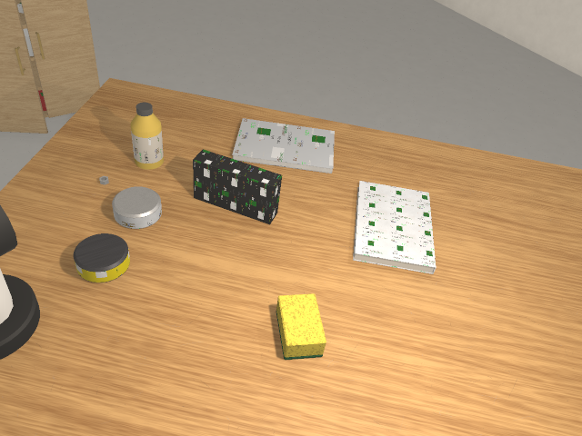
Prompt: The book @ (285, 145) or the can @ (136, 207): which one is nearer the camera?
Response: can

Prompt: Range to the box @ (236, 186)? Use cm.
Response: 95.3

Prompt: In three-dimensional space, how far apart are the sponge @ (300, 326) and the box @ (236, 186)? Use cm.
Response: 30.5

